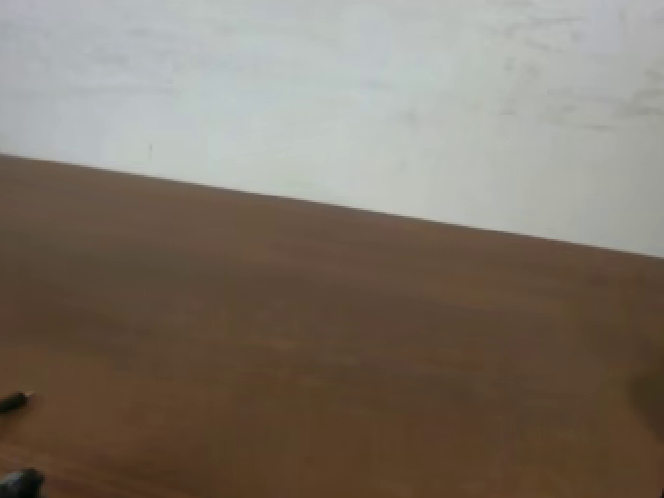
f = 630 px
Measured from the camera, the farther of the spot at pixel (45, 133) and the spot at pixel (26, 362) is the spot at pixel (45, 133).
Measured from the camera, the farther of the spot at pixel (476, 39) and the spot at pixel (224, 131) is the spot at pixel (224, 131).
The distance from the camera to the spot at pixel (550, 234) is 607 millimeters.
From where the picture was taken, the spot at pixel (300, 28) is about 586 millimeters away.
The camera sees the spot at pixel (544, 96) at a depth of 557 millimeters.
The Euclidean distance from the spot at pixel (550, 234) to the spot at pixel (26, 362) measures 462 millimeters.
